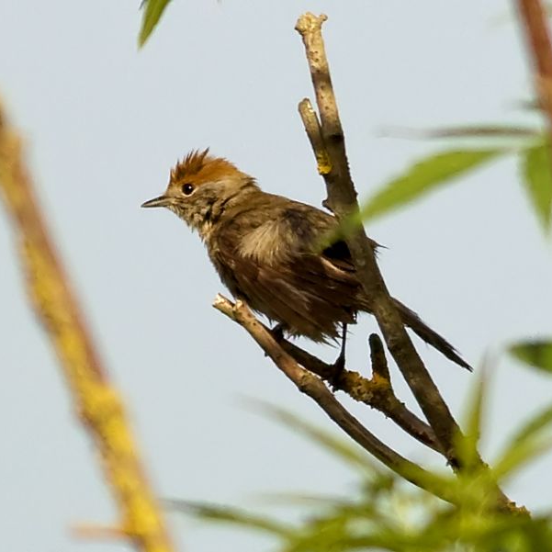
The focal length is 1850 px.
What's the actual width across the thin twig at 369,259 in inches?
0.3 inches

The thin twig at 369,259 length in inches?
8.6 inches

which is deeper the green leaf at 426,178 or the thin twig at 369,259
The thin twig

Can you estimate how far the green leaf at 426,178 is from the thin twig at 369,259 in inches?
8.2 inches

